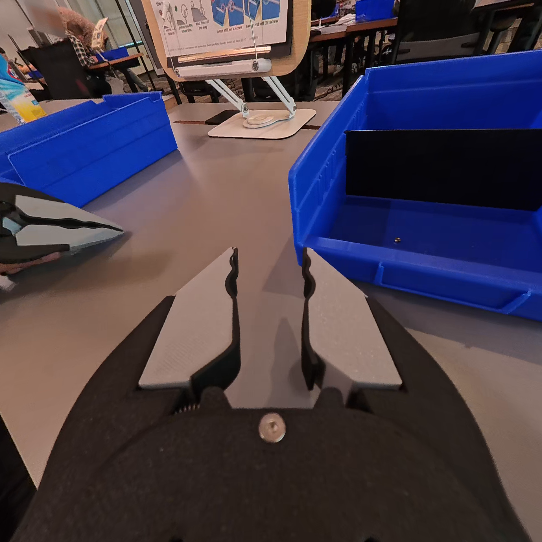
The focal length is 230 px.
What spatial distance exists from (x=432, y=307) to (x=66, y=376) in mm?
307

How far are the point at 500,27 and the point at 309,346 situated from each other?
81.18 inches

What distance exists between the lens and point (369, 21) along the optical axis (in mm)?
1624

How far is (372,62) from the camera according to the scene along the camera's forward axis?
201.1cm

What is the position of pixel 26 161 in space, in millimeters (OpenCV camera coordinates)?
(-340, -152, 316)

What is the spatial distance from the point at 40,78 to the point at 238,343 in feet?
18.197

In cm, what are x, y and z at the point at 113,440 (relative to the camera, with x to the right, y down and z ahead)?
(-3.5, 3.8, 5.1)

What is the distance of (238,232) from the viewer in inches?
11.16

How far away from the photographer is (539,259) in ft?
0.631

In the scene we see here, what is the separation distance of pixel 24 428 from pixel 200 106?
875 mm

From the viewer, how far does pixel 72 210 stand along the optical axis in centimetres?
27.5

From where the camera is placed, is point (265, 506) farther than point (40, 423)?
No

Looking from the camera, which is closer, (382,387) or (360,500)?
(360,500)

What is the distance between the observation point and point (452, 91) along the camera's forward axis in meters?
0.281

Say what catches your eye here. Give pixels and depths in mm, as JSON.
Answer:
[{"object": "grey desk", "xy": [205, 187], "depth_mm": 373}, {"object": "printed sheet", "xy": [223, 20], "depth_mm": 356}, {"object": "white stand", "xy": [264, 123], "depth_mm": 511}, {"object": "blue bin", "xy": [425, 264], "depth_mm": 147}, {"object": "seated person", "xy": [79, 38], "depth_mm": 3365}, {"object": "black divider", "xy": [439, 164], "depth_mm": 226}]

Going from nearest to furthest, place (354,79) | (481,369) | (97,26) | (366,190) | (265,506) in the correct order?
(265,506) < (481,369) < (366,190) < (354,79) < (97,26)

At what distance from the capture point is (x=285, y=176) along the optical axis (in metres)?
0.357

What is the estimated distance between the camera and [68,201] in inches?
14.82
